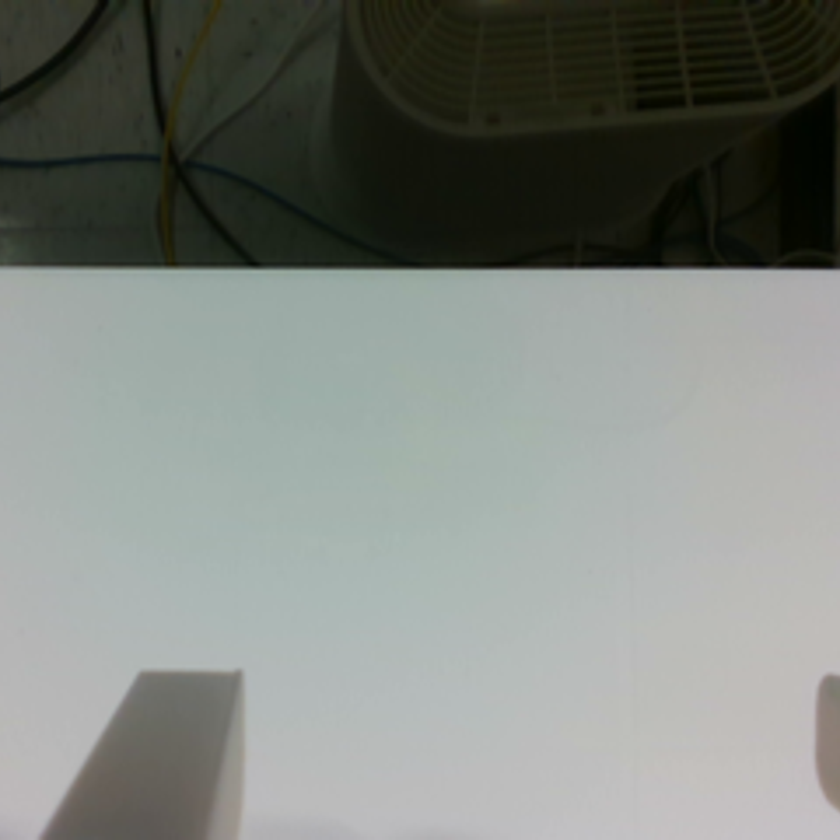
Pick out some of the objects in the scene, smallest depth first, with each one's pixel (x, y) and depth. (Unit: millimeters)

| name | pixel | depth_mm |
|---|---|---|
| white cable | [712, 204] | 1263 |
| black cable | [589, 250] | 1275 |
| blue cable | [729, 243] | 1284 |
| black cable | [183, 176] | 1285 |

